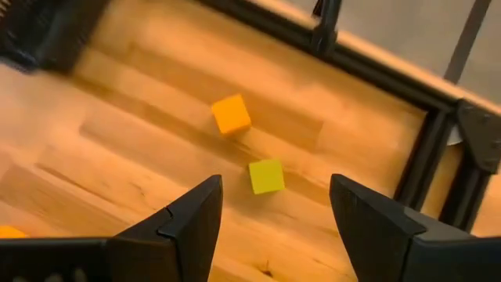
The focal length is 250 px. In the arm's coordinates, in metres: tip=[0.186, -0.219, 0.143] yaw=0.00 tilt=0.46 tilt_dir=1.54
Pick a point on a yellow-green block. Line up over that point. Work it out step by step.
Yellow-green block: pixel (267, 176)
Spot straight below the gripper: (265, 175)
Gap right in the image ≈ 0.001 m
Gap up in the image ≈ -0.001 m
Image right, in the arm's axes = (cos(yaw), sin(yaw)) = (cos(0.00), sin(0.00)) = (1.000, 0.000)
Image up, in the arm's axes = (-sin(yaw), cos(yaw)) = (0.000, 1.000)
Move = gap right × image right + gap up × image up = 0.001 × (1.000, 0.000) + (-0.001) × (0.000, 1.000) = (0.001, -0.001) m
Goal = tip + move = (0.186, -0.219) + (0.001, -0.001) = (0.187, -0.220) m
Length of the move = √(0.001² + (-0.001)²) = 0.001 m
Lined up before the move (within 0.02 m)? 0.001 < 0.02, so yes
